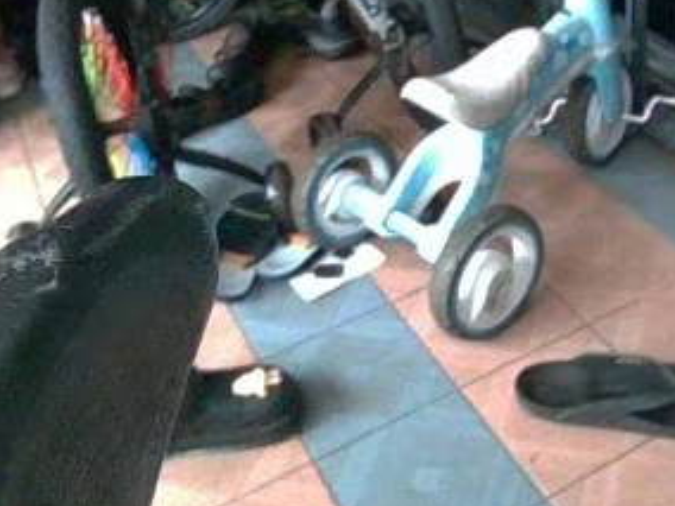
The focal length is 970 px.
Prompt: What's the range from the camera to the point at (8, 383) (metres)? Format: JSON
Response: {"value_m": 0.07}

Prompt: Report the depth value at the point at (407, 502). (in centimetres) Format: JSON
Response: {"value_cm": 104}

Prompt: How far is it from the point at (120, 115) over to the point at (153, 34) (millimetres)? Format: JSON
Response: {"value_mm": 182}

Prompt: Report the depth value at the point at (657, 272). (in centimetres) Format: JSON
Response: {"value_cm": 120}

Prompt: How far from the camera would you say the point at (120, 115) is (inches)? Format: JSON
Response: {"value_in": 53}

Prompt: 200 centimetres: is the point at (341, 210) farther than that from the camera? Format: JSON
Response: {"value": false}

